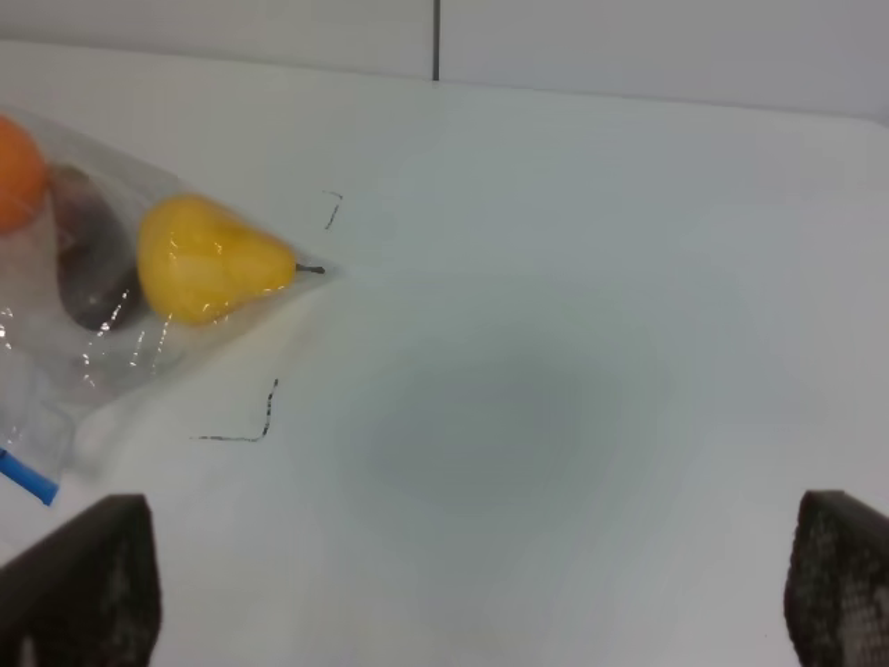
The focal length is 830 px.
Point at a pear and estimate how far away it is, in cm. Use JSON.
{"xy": [209, 264], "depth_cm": 47.4}
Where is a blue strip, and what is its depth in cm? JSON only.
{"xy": [42, 489], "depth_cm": 43.5}
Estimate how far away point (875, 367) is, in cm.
48.3
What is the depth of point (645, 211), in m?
0.58
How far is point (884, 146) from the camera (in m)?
0.62
